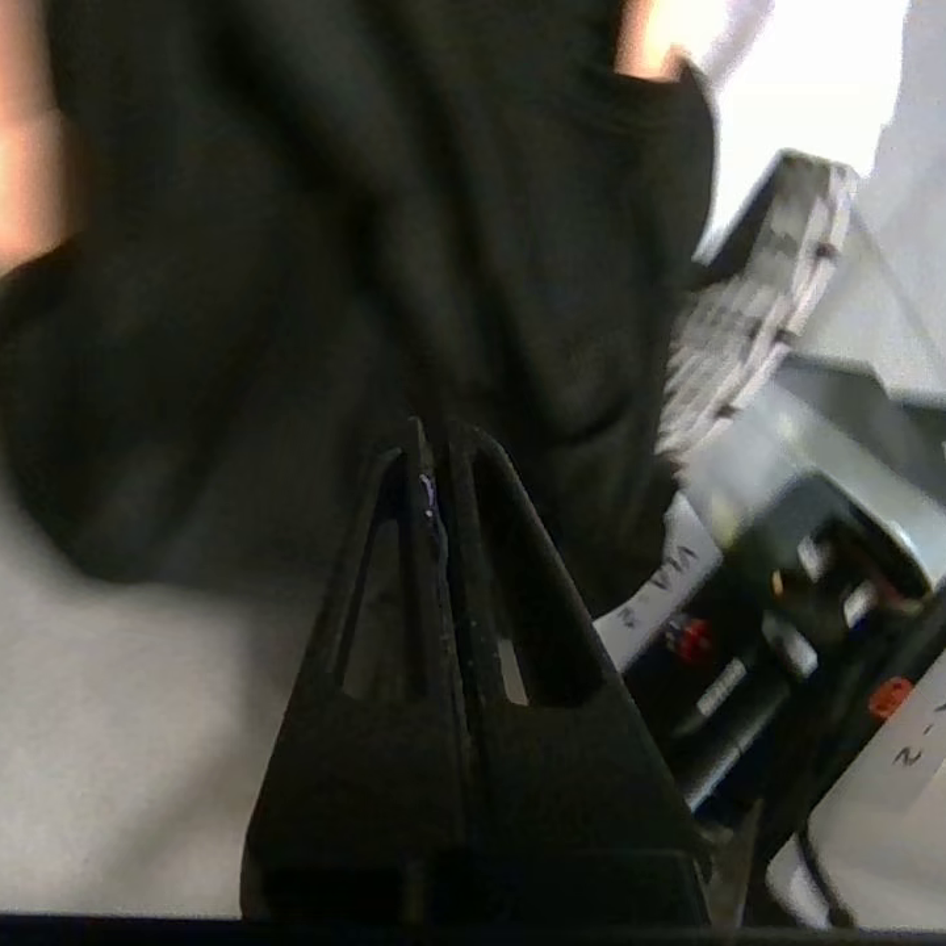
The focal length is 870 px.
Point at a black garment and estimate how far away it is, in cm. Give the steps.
Position in the image: (398, 199)
Opposite edges: (27, 267), (676, 309)
Size in pixels = √((676 - 27)² + (309 - 267)²) = 650 px
True size ≈ 23.3 cm
Depth = focal length × true size / size in pixels = 870 × 23.3 / 650 = 31.2 cm
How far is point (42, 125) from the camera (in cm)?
25.5
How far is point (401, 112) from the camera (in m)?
0.282
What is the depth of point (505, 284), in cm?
30.9
